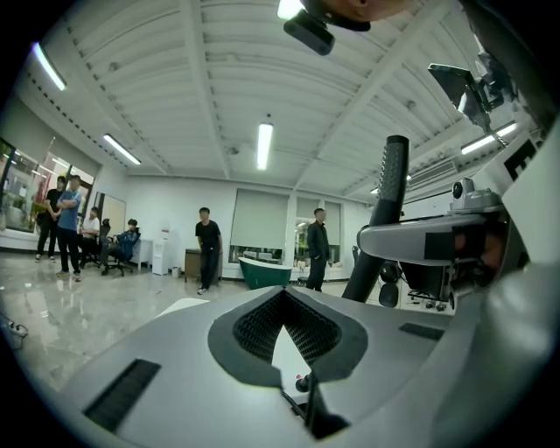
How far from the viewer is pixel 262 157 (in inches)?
86.28

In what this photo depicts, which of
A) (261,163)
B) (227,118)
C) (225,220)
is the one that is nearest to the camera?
(227,118)

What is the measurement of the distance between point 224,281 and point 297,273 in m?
1.912

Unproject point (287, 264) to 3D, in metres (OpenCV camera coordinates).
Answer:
(0.187, 1.160, 3.491)

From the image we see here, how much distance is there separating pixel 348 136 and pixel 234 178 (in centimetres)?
280.4

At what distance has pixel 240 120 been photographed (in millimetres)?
1709

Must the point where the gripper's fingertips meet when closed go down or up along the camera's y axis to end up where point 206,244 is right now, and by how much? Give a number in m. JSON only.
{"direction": "down", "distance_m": 0.398}

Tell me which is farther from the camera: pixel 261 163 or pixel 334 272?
pixel 334 272

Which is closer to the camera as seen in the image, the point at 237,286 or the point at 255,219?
the point at 237,286

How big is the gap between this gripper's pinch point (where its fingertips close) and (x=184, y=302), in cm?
104.4

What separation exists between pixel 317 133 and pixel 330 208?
2610 mm

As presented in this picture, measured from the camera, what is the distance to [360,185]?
3207 mm

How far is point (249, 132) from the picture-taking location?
1.985 metres

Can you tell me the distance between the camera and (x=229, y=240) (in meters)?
3.322

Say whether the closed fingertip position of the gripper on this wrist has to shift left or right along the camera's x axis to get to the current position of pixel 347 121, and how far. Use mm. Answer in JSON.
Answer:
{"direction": "right", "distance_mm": 913}

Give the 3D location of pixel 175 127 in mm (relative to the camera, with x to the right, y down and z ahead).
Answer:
(-1868, -1693, 1654)

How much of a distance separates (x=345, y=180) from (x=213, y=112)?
335.4cm

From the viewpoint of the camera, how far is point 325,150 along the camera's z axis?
82.16 inches

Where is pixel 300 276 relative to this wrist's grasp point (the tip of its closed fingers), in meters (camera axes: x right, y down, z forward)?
(0.546, 1.443, 3.370)

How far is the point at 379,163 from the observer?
2.354 meters

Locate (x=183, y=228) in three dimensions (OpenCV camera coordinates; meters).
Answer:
(-2.559, 0.171, 3.004)

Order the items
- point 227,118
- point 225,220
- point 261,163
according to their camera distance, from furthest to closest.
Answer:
point 225,220
point 261,163
point 227,118

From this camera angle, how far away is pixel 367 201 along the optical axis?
13.399 feet

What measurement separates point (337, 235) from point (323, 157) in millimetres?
2535

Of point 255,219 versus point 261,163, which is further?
point 255,219

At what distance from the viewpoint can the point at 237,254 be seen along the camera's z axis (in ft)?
11.090

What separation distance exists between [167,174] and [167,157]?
1.967ft
